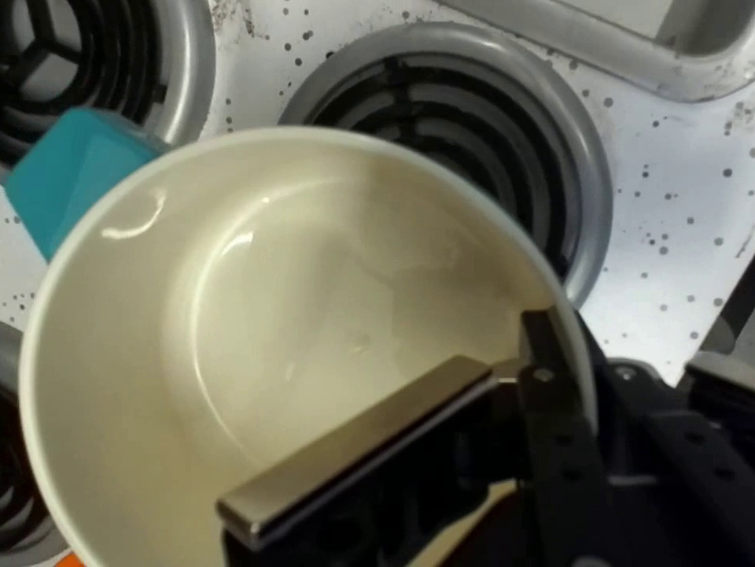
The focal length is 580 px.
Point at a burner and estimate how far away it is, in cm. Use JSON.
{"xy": [469, 126], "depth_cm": 19.7}
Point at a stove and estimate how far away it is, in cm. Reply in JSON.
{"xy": [258, 87], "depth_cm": 22.6}
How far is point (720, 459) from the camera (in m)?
0.092
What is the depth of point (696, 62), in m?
0.195
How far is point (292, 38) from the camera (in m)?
0.220
